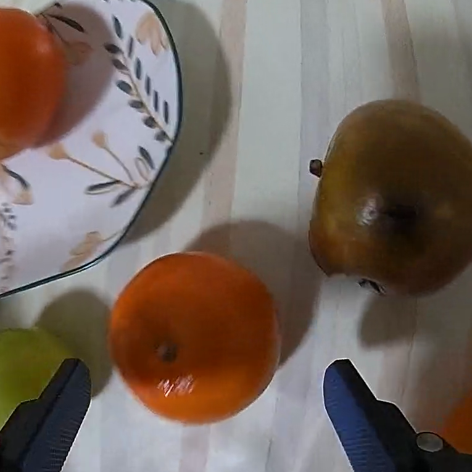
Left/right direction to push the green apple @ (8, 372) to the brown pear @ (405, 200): right.
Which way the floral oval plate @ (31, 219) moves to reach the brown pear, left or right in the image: right.
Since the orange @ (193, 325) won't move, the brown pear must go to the left in the image to meet it.
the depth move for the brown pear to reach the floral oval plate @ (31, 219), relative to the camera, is farther
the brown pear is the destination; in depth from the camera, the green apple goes closer
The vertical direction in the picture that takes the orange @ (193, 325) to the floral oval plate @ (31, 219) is up.
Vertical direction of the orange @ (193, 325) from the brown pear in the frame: down
